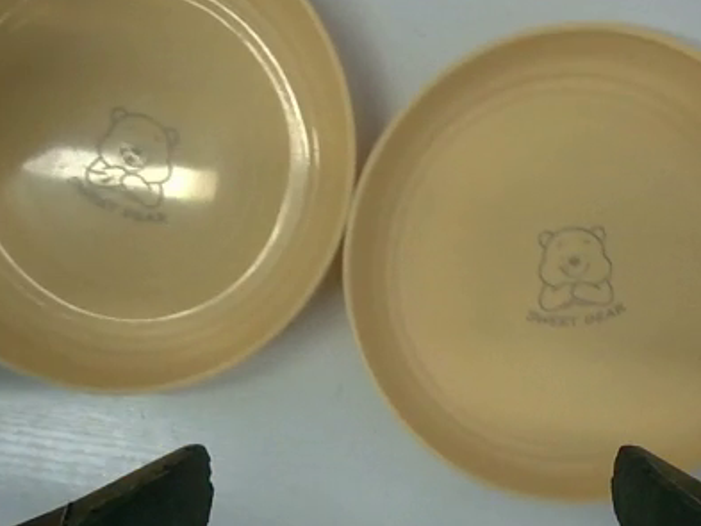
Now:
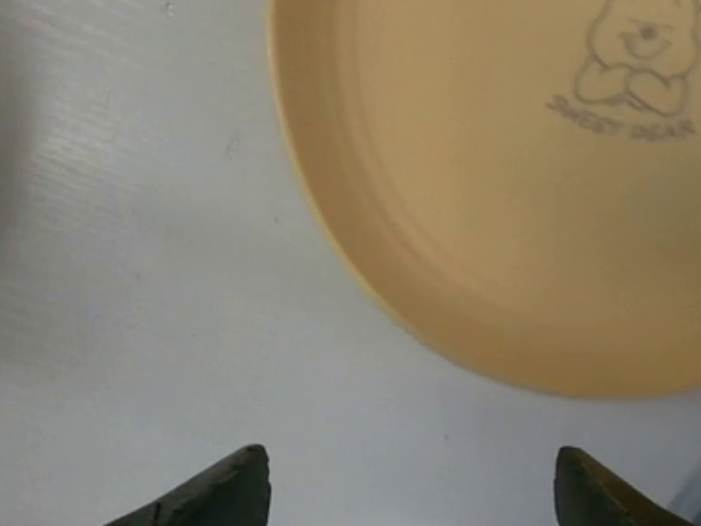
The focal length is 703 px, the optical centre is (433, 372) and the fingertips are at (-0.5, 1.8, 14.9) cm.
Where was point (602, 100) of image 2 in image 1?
[559, 307]
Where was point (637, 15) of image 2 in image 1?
[564, 254]
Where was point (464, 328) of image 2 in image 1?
[511, 469]
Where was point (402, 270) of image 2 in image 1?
[459, 440]
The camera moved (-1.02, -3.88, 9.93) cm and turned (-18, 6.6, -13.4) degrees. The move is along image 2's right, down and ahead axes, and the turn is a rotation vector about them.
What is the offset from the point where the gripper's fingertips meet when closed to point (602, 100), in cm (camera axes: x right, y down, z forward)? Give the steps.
In image 1: (559, 307)
Lens distortion: small
Without the rotation = (559, 307) rotated by (18, -6.6, 13.4) degrees = (522, 99)
Shift in x = 522 - 602 = -80 px
Pixels from centre = 522 - 433 = 89 px
Depth = (focal length · move right - pixels from centre · move ahead) / shift = (703 · (-1.02) - 89 · 9.93) / (-80) = (-717.06 - 883.77) / (-80) = -1600.83 / (-80) = 20.0 cm
Right of the camera = (x - centre x) · depth / focal length = (602 - 433) · 20.0 / 703 = 4.8 cm
Down from the camera = (y - centre y) · depth / focal length = (100 - 372) · 20.0 / 703 = -7.7 cm
Offset = (right, down, depth) - fingertips = (4.8, -7.7, 20.0) - (-0.5, 1.8, 14.9) = (5.3, -9.5, 5.1) cm
Between the fingers? no
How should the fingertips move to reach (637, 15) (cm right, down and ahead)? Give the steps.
In image 1: (564, 254)
Lens distortion: small
Without the rotation = (564, 254) rotated by (18, -6.6, 13.4) degrees = (544, 41)
Shift in x = 544 - 637 = -93 px
Pixels from centre = 544 - 433 = 111 px
Depth = (focal length · move right - pixels from centre · move ahead) / shift = (703 · (-1.02) - 111 · 9.93) / (-93) = (-717.06 - 1102.23) / (-93) = -1819.29 / (-93) = 19.6 cm
Right of the camera ≈ 5.8 cm
Down from the camera ≈ -10.1 cm
Offset = (right, down, depth) - fingertips = (5.8, -10.1, 19.6) - (-0.5, 1.8, 14.9) = (6.3, -11.9, 4.7) cm
Between the fingers? no
